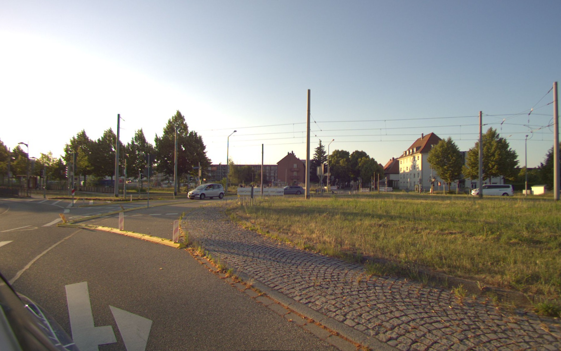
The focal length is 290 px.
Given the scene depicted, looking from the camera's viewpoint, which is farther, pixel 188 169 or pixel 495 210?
pixel 188 169

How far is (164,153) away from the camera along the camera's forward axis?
5219 cm

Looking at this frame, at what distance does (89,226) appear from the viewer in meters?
9.66

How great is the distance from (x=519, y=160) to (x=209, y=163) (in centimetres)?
5663

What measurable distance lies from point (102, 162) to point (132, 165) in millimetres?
7776

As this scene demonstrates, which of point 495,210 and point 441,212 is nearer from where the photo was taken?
point 441,212

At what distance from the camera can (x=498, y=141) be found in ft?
174

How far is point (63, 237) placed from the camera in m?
7.99

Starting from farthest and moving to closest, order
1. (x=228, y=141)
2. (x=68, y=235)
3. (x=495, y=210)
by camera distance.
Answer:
1. (x=228, y=141)
2. (x=495, y=210)
3. (x=68, y=235)

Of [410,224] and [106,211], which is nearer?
[410,224]

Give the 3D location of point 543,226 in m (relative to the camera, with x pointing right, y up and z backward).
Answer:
(6.43, -1.22, -7.01)

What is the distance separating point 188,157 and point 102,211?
3625 cm

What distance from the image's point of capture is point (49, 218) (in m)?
13.4

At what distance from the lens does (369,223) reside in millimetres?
7766

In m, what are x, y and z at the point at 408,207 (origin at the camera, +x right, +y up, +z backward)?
(5.37, -1.32, -11.87)

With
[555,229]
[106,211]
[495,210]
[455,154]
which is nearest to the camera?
[555,229]

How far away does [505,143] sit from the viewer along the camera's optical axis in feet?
171

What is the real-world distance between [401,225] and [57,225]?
36.7ft

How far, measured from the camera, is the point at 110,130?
65.0 m

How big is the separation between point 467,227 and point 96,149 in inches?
2715

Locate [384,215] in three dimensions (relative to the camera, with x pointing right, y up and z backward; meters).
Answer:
(3.45, -1.28, -9.28)

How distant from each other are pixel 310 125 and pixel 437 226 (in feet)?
55.2

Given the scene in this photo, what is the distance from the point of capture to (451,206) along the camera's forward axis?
12.6m
